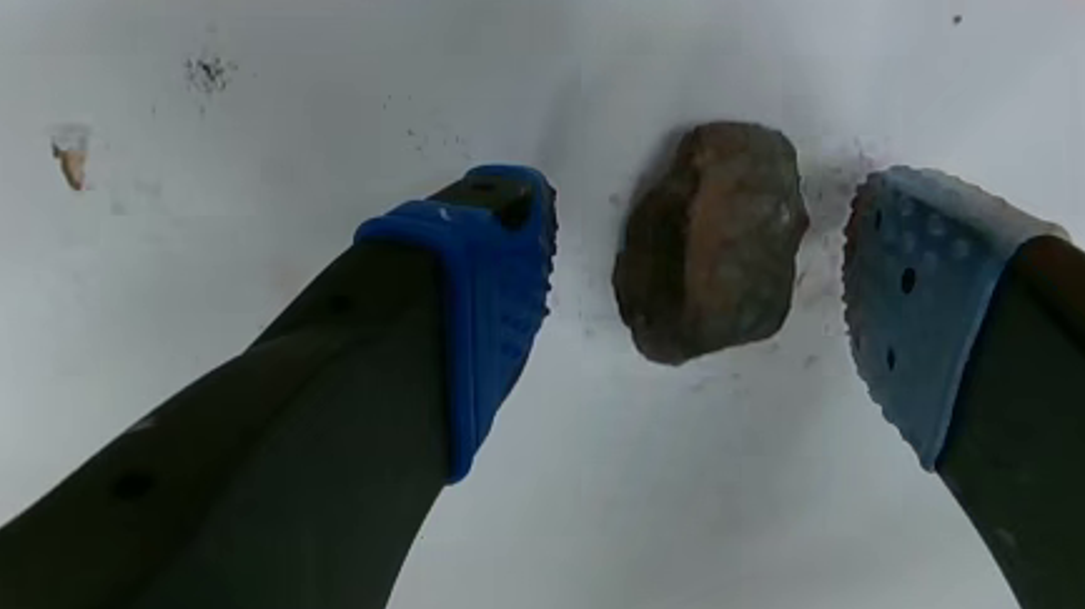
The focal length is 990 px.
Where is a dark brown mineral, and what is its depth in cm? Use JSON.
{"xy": [717, 226], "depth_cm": 11.2}
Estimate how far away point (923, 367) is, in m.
0.12
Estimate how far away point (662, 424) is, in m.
0.14
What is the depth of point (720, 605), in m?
0.16
